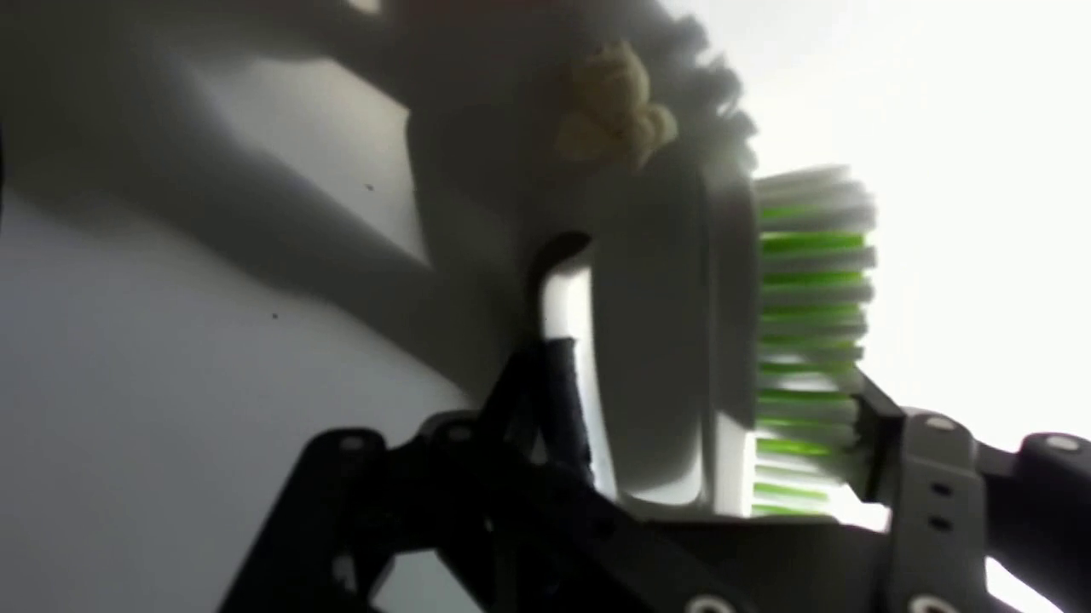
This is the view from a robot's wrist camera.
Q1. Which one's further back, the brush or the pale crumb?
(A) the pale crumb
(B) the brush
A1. (B)

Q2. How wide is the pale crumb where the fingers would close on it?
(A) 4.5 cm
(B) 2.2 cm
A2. (B)

